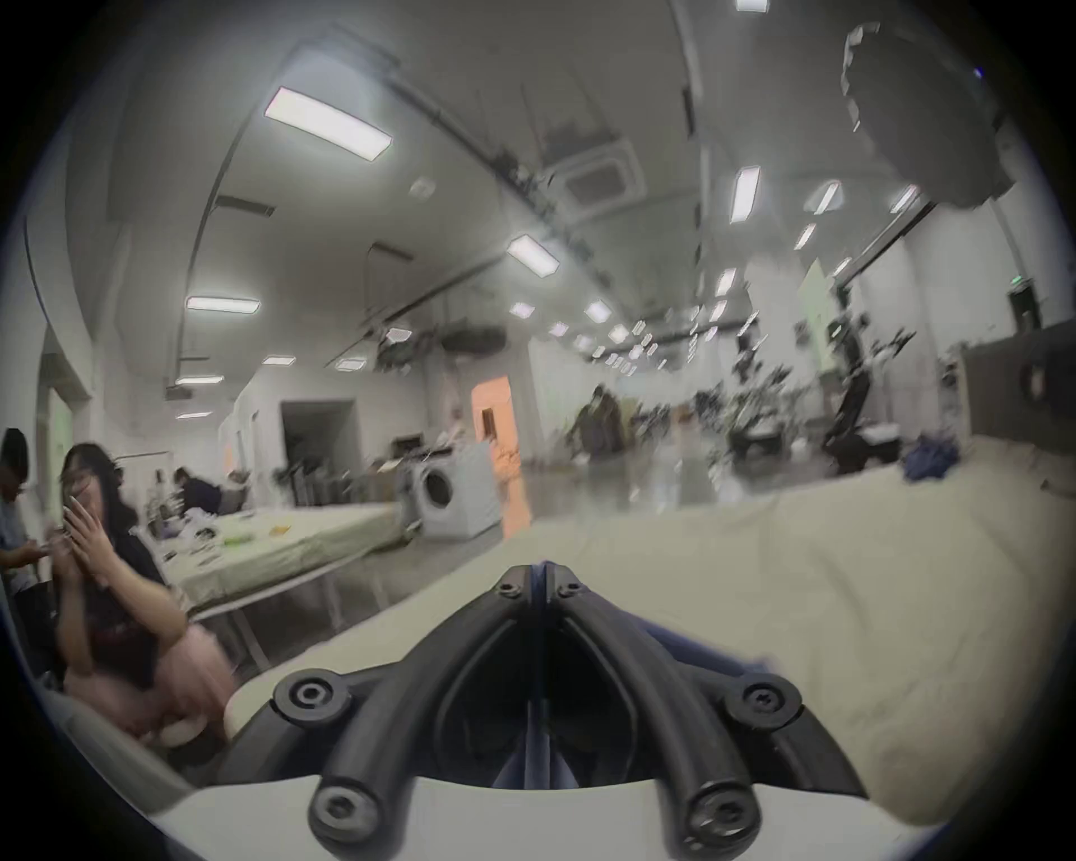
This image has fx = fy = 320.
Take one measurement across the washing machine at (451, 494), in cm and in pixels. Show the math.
Actual size ≈ 77.9 cm
Opposite edges: (417, 501), (496, 485)
Apparent size = √((496 - 417)² + (501 - 485)²) = 81 px
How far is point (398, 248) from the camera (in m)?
5.679
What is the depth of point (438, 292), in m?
5.577
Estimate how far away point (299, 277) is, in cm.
518.5
